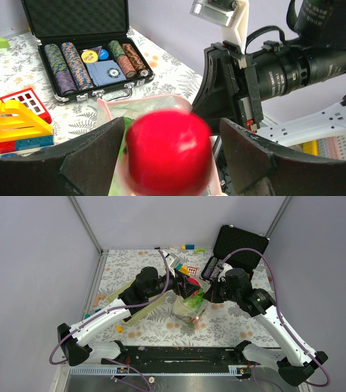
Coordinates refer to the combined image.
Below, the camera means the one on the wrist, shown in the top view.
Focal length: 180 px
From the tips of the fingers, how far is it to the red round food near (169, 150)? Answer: ~4.5 centimetres
